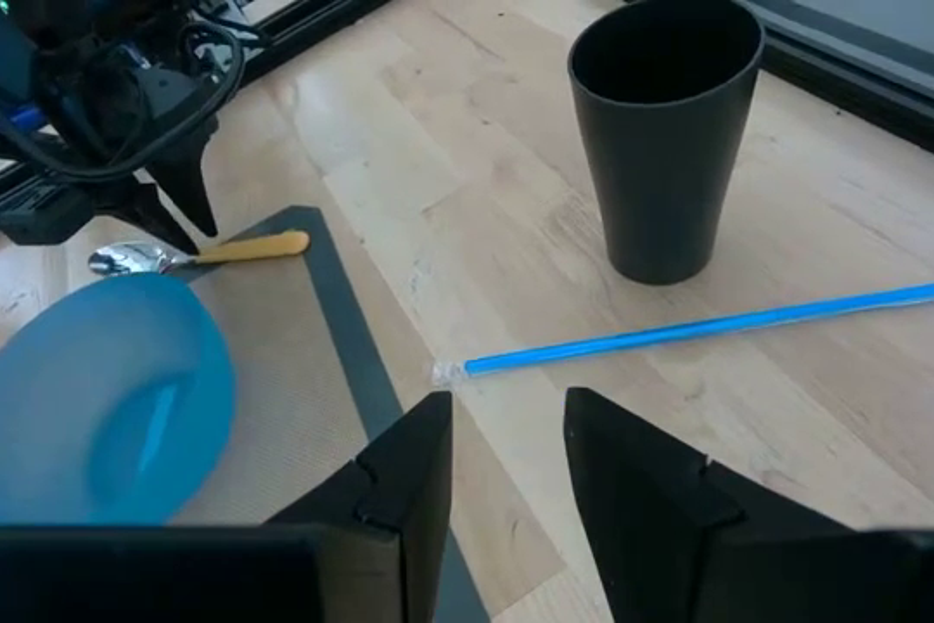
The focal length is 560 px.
Swinging the camera left or right would put the black plastic cup closer to the centre of view. Which is it?
[1] left
[2] right
Answer: [2] right
To grab the black plastic cup, should the gripper head right or left in the camera's view?
[1] right
[2] left
Answer: [1] right
